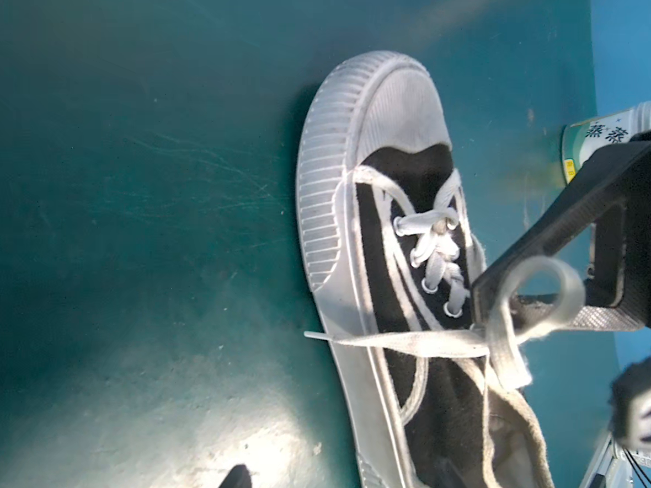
**Guess how far the spot at (316, 187) is from the lens. (Unit: cm) Return JSON.**
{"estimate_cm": 16.0}

**distance from camera to the spot at (83, 372) in cm? Return JSON.**
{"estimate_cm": 11.9}

**The spot at (563, 449) or the spot at (89, 168), which one's closer? Return JSON.**
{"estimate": "spot at (89, 168)"}

**distance from camera to the spot at (63, 483) in cm? Return JSON.**
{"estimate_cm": 11.4}

**Tell me the distance from the viewpoint to the spot at (186, 439). (Unit: cm) Return JSON.**
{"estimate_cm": 13.8}

**If I'm looking through this camera, how far away is the spot at (70, 94) in cm? Return JSON.**
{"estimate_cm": 12.1}

